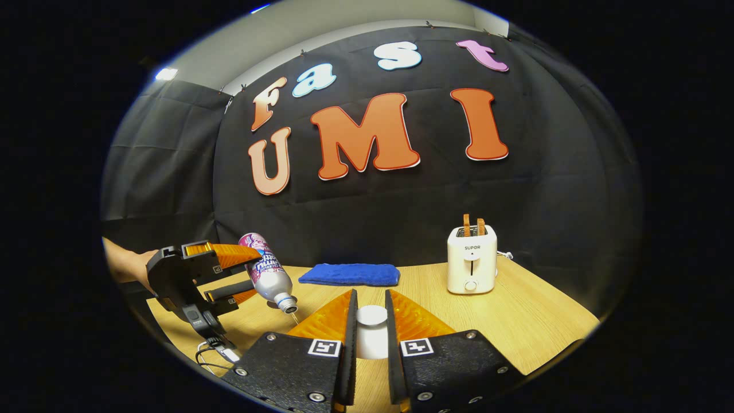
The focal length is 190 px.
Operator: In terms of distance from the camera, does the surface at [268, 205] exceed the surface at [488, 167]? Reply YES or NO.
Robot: YES
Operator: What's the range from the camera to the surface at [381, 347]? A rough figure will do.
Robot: Around 79 millimeters.
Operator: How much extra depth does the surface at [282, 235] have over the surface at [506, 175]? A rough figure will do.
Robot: 286 millimeters, approximately.
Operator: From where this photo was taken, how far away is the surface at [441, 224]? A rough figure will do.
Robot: Around 513 millimeters.
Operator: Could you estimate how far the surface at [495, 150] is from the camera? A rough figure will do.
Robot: Close to 403 millimeters.
